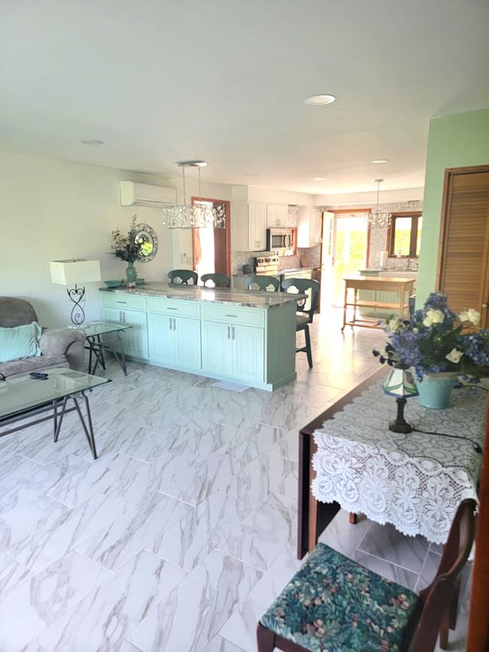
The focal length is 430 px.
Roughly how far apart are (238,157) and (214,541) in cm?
392

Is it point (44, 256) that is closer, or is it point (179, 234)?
point (44, 256)

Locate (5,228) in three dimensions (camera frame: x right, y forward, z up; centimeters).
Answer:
(-249, 444, 101)

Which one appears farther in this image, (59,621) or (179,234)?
(179,234)

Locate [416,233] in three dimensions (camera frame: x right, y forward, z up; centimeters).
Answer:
(356, 879, 191)

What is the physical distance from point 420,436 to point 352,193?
27.2 ft

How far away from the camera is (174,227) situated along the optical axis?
5.53 m

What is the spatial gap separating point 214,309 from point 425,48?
2.96 metres

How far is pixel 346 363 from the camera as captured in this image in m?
5.37

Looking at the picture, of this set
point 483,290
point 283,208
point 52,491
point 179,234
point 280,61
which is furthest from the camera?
point 283,208

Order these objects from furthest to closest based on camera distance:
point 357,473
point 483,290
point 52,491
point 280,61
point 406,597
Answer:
point 483,290 > point 52,491 > point 280,61 > point 357,473 > point 406,597

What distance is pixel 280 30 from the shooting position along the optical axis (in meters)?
1.83

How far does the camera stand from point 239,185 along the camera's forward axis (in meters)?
7.34

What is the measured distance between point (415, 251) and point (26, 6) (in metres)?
8.46

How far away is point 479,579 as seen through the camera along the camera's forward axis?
72 cm

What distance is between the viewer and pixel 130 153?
447 centimetres

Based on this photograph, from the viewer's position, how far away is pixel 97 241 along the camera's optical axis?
543 cm

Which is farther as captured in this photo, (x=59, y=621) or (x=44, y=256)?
(x=44, y=256)

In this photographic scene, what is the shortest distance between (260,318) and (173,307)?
3.85 ft

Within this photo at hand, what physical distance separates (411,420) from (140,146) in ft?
11.8

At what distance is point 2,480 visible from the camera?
274 cm

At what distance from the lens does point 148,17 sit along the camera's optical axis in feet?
5.64

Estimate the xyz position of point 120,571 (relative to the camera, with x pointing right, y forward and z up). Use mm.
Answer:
(-576, 1975, -1138)
